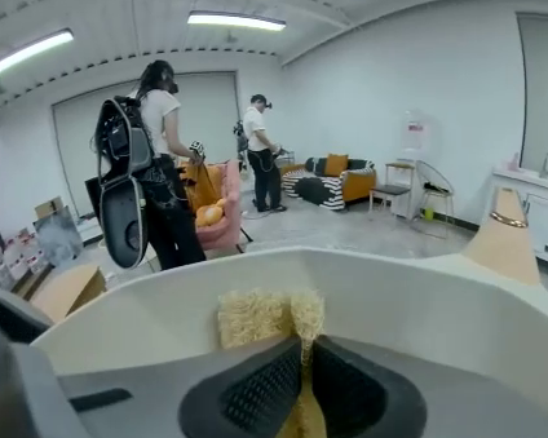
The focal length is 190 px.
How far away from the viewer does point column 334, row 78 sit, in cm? Around 281.1 cm.
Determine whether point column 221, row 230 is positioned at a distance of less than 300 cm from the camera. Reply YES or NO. YES
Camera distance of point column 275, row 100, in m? About 3.934 m from the camera.
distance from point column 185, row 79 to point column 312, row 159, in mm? Just about 2819 mm.
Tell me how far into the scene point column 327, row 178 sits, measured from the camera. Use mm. Maybe 2750 mm.
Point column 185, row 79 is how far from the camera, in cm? It's about 317.1 cm away.
